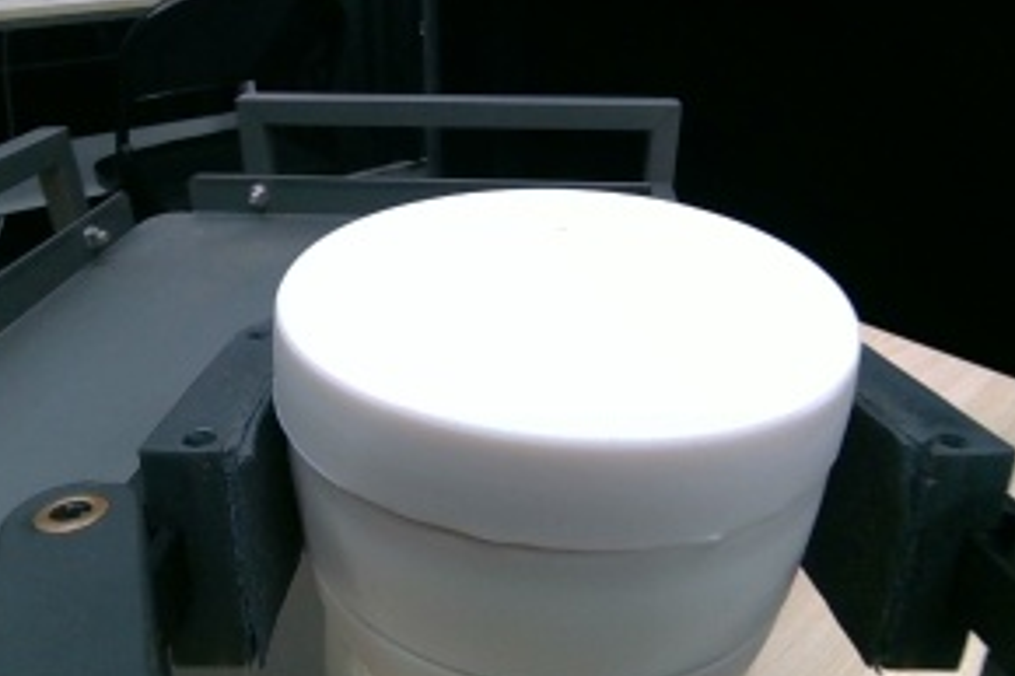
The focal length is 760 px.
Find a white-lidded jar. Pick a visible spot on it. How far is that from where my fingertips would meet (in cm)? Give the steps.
Where the fingertips would meet: at (533, 380), depth ~ 11.4 cm
White-lidded jar: at (565, 488), depth ~ 5.8 cm
Forward = object depth - fingertip depth = 5.8 - 11.4 = -5.6 cm
Right of the fingertips ~ -0.2 cm
Down from the fingertips ~ 0.5 cm
Distance = sqrt(forward**2 + right**2 + down**2) = sqrt((-5.6)**2 + (-0.2)**2 + 0.5**2) = 5.6 cm
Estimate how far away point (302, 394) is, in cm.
6.8
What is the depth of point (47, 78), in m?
1.879
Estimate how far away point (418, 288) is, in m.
0.078
